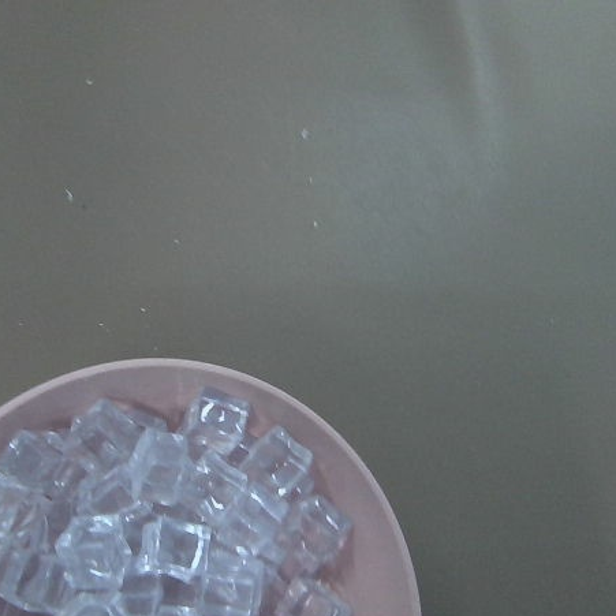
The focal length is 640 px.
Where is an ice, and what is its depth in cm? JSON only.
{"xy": [92, 547], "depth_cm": 25.9}
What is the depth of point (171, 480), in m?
0.269
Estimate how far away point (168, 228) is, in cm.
38.7
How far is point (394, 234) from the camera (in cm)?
42.5
